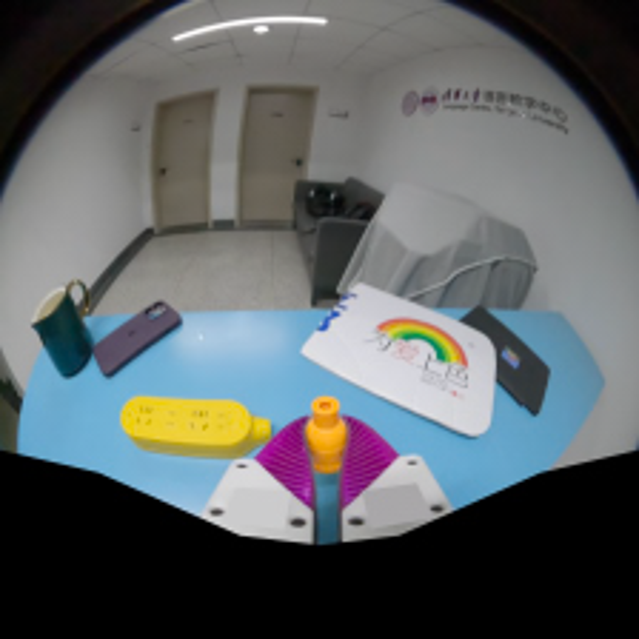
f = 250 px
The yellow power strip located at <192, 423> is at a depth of 20.6 cm.
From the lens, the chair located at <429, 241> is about 69.3 cm away.
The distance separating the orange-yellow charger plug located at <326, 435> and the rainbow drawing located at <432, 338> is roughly 31.4 cm.
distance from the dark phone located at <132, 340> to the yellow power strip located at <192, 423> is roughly 19.3 cm
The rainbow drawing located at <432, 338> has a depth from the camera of 37.9 cm.
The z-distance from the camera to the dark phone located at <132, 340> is 29.5 cm.
